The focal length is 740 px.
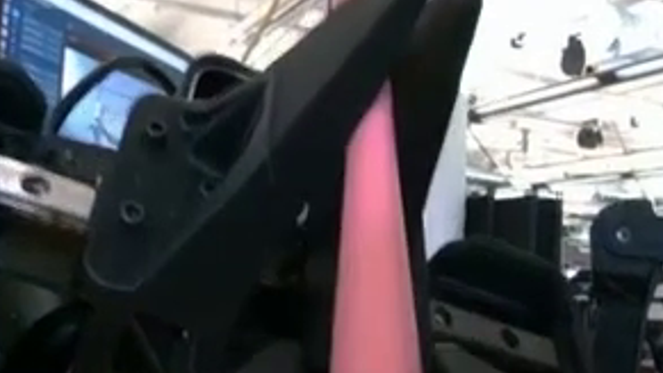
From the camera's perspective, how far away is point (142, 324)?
0.517 feet

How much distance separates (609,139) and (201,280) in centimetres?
553.8

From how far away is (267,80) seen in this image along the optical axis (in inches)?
5.46

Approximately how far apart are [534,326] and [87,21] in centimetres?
76.1

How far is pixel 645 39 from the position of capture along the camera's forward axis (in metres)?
4.817

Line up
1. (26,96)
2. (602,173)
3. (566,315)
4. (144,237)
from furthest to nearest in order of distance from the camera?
(602,173)
(566,315)
(26,96)
(144,237)

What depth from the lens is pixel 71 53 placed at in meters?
0.829

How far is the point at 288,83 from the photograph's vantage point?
0.421 ft

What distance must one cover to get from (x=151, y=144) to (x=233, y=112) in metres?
0.022

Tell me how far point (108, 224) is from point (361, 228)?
0.180 feet

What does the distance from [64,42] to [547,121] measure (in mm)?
4890

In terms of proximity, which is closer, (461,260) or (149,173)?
(149,173)

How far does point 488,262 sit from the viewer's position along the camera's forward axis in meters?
0.207

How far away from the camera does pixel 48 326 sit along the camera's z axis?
0.227 m

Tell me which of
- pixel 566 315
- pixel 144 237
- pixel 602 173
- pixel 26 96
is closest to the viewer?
pixel 144 237

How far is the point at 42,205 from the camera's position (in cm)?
14.7

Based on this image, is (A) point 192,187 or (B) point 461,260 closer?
(A) point 192,187

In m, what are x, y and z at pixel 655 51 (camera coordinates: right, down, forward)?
(2.026, -0.843, 4.802)

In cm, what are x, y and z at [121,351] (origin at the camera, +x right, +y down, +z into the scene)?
(-4.7, 3.7, 15.9)

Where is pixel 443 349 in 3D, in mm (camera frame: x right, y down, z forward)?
(16, 23, 104)

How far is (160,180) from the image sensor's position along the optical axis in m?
0.150

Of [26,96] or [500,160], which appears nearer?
[26,96]

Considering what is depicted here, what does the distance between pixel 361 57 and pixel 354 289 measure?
0.122ft
